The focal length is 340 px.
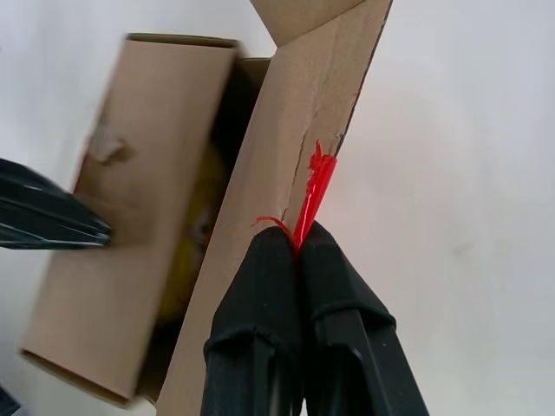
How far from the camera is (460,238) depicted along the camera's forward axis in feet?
0.659

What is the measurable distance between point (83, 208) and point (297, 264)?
104mm

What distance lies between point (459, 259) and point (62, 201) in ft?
0.678

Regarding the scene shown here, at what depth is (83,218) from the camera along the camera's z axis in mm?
135

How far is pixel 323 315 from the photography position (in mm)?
59

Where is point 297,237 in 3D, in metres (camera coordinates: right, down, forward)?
(0.006, 0.007, 0.076)

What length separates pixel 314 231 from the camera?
0.077 meters

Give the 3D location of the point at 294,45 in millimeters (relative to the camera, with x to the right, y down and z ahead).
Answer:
(10, -66, 141)

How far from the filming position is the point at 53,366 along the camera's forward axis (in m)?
0.141

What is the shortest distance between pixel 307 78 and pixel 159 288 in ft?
0.319

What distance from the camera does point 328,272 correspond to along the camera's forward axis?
0.066 m

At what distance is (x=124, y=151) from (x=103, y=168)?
1.3cm

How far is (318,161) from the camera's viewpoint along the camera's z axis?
86 mm

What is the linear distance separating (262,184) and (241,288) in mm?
58

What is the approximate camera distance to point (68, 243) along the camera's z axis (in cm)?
13.3

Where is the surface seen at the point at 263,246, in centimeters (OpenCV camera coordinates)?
(-0.1, 0.9, 7.2)

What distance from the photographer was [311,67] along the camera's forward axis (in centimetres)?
11.9
